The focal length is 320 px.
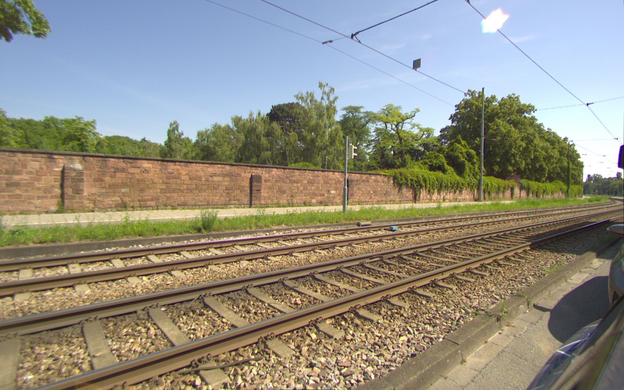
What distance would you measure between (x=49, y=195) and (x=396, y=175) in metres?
19.8

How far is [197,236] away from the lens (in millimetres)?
8146

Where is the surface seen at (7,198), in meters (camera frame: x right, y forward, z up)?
(-9.54, 10.24, -0.21)

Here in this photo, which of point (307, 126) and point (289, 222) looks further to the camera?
point (307, 126)

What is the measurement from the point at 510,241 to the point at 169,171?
12.7m

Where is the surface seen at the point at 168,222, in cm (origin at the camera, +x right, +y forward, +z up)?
(-380, 883, -81)

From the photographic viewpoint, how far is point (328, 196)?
19282mm

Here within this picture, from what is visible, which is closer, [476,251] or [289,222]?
[476,251]

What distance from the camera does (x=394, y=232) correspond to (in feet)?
31.9

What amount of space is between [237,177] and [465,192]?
25.3 meters

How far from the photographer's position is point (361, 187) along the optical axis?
21158 millimetres

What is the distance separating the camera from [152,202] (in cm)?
1300

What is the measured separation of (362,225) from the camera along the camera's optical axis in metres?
12.1

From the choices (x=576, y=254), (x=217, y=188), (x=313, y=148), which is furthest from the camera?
(x=313, y=148)

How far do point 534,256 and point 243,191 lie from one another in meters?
11.8

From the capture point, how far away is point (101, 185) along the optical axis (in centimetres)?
1186

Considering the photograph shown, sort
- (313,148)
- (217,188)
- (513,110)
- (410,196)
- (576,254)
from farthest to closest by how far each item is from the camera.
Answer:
(513,110), (313,148), (410,196), (217,188), (576,254)

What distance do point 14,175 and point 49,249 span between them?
616 centimetres

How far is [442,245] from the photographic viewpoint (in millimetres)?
8425

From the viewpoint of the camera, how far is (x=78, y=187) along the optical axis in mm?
11328

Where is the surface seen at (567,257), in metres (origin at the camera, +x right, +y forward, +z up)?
(5.81, 7.21, -1.43)

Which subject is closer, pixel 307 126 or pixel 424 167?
pixel 424 167

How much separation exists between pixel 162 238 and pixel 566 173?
98977 millimetres
